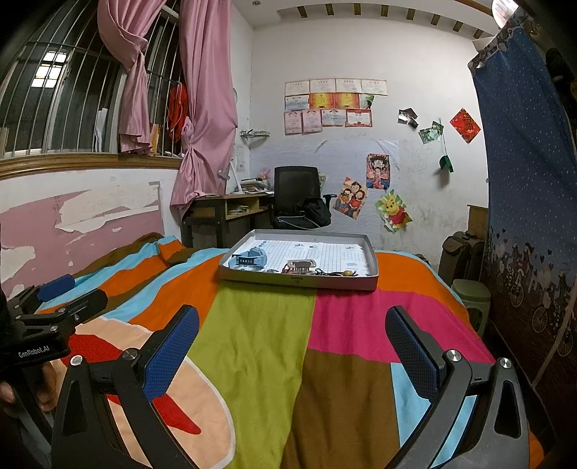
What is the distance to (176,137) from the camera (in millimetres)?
1322

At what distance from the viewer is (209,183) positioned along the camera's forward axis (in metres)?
1.70

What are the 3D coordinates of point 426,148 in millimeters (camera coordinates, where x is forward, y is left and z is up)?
(1850, -1430, 997)

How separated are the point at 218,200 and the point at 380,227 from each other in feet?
5.42

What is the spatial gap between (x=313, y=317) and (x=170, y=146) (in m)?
1.51

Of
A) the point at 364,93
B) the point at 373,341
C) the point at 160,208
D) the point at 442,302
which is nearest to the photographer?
the point at 373,341

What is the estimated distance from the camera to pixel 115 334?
333 millimetres

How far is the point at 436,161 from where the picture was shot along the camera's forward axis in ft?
6.06

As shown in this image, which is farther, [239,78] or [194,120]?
[239,78]

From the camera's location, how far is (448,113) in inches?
65.39

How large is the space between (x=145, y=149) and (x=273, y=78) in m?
1.91

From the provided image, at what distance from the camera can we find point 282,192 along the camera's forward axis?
2.10 m

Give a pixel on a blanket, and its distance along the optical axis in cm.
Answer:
(260, 325), 40.6 cm

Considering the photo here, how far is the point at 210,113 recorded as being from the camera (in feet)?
4.88

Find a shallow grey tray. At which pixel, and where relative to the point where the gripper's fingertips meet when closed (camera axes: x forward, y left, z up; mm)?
(299, 281), offset (312, -18, -41)

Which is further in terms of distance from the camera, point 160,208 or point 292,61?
point 292,61

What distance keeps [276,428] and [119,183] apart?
4.129 feet

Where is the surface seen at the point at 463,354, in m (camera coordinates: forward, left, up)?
(0.272, -0.316, -0.204)

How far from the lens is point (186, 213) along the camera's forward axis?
1393 mm
